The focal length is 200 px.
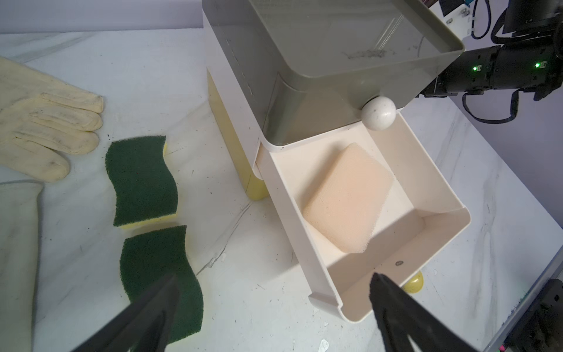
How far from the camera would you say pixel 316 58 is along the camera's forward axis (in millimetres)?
140

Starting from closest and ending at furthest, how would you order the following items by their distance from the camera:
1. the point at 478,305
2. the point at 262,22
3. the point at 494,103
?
the point at 262,22
the point at 478,305
the point at 494,103

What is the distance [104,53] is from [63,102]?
0.394 ft

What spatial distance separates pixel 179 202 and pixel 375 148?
0.982 ft

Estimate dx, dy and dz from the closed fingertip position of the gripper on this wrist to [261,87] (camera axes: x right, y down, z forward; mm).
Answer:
(-13, -114, 61)

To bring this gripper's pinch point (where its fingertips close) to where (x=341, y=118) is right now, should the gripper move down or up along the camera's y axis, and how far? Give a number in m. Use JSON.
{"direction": "up", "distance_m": 0.099}

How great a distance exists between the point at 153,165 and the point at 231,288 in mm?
184

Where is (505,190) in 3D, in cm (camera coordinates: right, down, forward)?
(53.6, 3.7, 46.2)

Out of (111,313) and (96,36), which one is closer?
(111,313)

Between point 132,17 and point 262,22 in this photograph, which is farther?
point 132,17

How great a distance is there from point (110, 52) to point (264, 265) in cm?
43.3

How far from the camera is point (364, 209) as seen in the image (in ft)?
0.758

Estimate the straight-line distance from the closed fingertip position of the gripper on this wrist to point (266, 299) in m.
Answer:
0.191

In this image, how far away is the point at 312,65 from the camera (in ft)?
0.446

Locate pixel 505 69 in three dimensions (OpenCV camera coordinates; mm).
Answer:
(312, -132, 269)

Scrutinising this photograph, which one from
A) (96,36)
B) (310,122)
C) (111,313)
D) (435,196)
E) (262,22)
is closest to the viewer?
(262,22)

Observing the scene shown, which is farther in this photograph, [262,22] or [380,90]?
[380,90]

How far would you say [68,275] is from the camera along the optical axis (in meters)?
0.220

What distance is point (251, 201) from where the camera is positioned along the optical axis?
0.997 ft

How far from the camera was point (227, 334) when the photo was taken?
232mm

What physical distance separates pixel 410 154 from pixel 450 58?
112mm

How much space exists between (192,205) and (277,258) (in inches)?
5.49

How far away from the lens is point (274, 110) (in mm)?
149

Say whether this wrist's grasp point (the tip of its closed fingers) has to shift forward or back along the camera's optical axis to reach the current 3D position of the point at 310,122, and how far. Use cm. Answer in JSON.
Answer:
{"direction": "forward", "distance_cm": 7.1}

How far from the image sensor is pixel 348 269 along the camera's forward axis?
0.226 metres

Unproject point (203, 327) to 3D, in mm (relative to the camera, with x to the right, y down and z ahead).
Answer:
(-84, 168, 230)

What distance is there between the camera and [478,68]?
0.949ft
